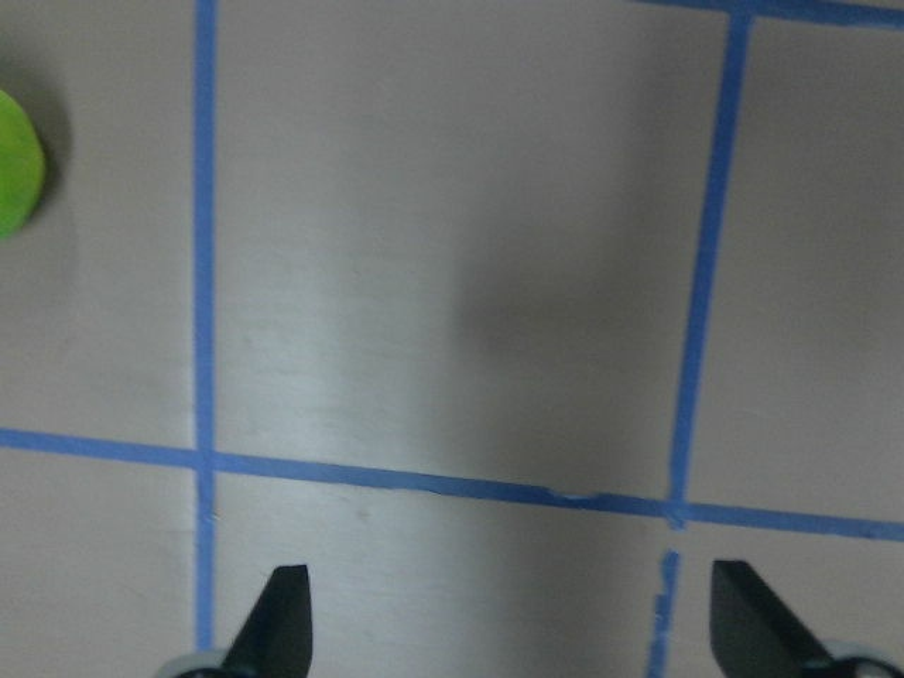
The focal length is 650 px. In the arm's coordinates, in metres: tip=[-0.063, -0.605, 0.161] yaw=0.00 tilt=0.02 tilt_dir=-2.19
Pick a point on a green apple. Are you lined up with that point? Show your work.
Green apple: at (20, 147)
Where the gripper would land: (486, 413)
Offset right in the picture ≈ -0.204 m
Offset up in the picture ≈ 0.131 m
Picture right, in the arm's axes = (cos(yaw), sin(yaw)) = (cos(0.00), sin(0.00)) = (1.000, 0.000)
Picture up, in the arm's axes = (-sin(yaw), cos(yaw)) = (0.000, 1.000)
Move = offset right × picture right + offset up × picture up = -0.204 × (1.000, 0.000) + 0.131 × (0.000, 1.000) = (-0.204, 0.131) m
Target = tip + move = (-0.063, -0.605) + (-0.204, 0.131) = (-0.267, -0.474) m
Distance to move = √((-0.204)² + 0.131²) = 0.242 m
Lined up (within 0.02 m)? 0.242 ≥ 0.02, so no
